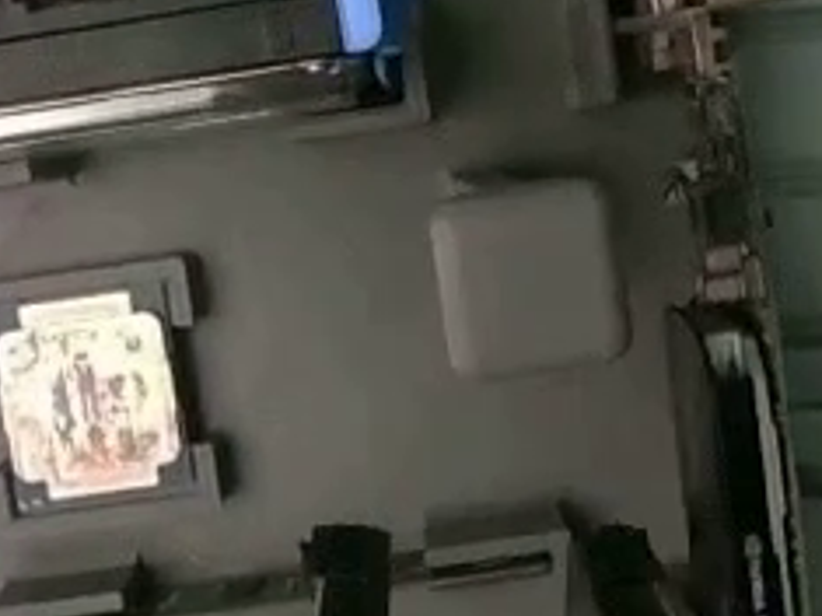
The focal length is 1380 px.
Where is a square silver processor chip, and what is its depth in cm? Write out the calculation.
Location: (82, 369)
Opposite edges: (74, 300), (101, 494)
Size in pixels = sqrt((101 - 74)^2 + (494 - 300)^2) = 196 px
Actual size ≈ 4.9 cm
Depth = focal length * actual size / size in pixels = 1380 * 4.9 / 196 = 34.5 cm
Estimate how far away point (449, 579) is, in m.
0.34
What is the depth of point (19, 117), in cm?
21.0
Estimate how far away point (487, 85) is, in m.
0.35
